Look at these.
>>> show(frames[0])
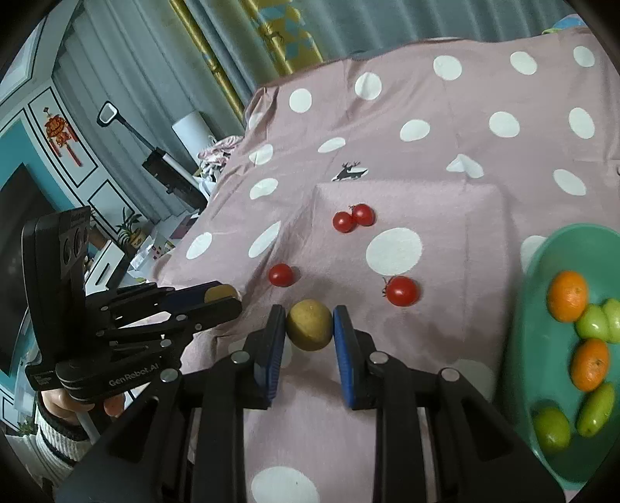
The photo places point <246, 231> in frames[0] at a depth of 42 centimetres.
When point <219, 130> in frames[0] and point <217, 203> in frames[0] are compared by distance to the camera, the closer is point <217, 203> in frames[0].
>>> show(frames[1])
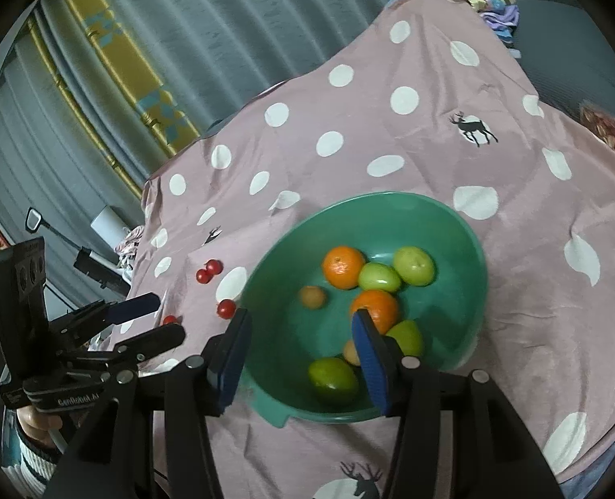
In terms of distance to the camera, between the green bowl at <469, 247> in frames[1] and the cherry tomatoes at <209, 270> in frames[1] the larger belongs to the cherry tomatoes.
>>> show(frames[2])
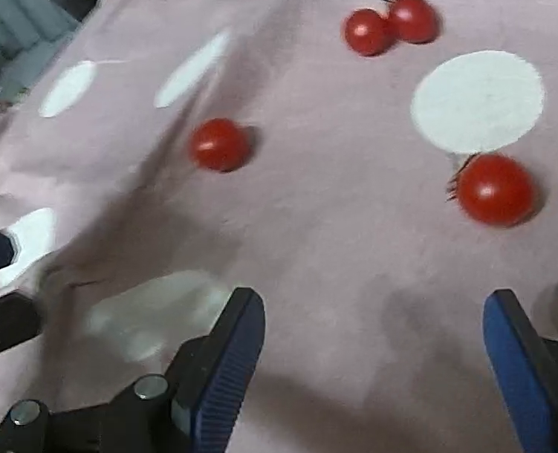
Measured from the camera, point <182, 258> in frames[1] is 56 centimetres away.
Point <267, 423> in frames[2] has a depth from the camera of 14 centimetres.
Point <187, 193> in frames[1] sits 70 centimetres from the camera.
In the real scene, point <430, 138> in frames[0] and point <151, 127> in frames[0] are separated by 163 centimetres, point to point.
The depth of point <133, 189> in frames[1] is 107 centimetres.
